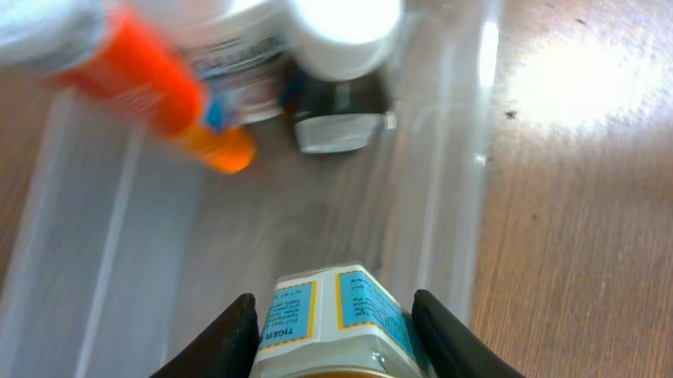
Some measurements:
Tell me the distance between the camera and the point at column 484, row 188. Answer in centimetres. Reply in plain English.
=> The z-distance from the camera to the point at column 484, row 188 is 20.8 centimeters.
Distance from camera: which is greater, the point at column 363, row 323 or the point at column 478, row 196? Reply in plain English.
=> For the point at column 363, row 323 versus the point at column 478, row 196, the deeper object is the point at column 478, row 196.
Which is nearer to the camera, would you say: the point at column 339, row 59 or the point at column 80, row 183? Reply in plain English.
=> Of the two, the point at column 339, row 59 and the point at column 80, row 183, the one nearest the camera is the point at column 339, row 59.
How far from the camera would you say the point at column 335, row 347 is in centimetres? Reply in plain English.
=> Seen from the camera, the point at column 335, row 347 lies at a depth of 6.7 centimeters.
